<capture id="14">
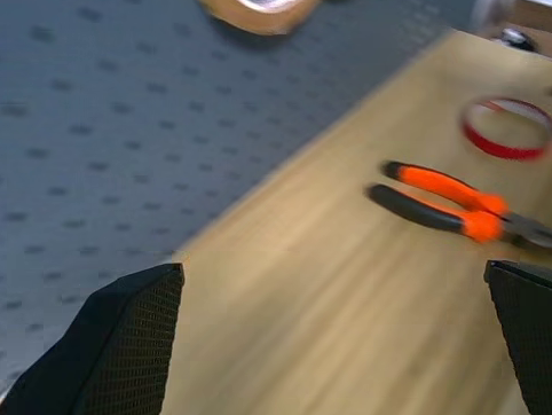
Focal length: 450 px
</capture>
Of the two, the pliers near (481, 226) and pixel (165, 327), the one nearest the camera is pixel (165, 327).
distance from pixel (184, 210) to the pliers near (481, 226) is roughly 21.4 centimetres
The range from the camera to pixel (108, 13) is 21.2 centimetres.
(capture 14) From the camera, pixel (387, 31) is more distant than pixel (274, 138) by 5.9 centimetres.
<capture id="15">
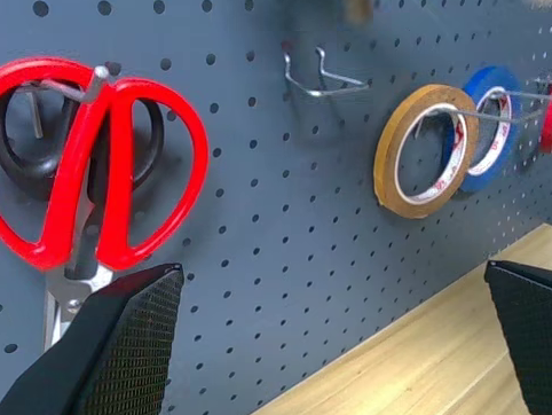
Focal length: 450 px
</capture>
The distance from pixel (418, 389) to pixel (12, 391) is 36.6 centimetres.
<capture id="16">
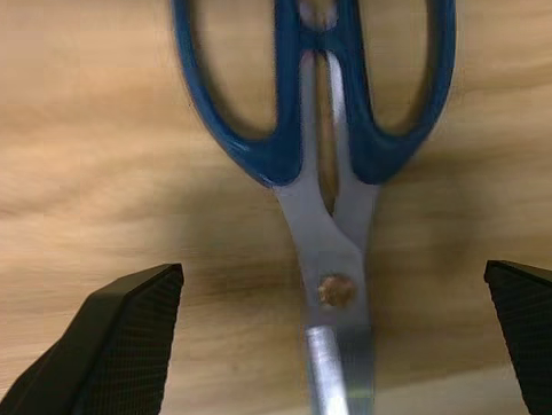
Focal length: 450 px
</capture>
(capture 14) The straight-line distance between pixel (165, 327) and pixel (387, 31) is 39.1 centimetres.
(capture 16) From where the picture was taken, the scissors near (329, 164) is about 12.2 centimetres away.
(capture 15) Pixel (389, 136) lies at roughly 31.2 centimetres from the camera.
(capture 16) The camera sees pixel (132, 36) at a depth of 12.5 centimetres.
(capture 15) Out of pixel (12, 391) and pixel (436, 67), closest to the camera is pixel (12, 391).
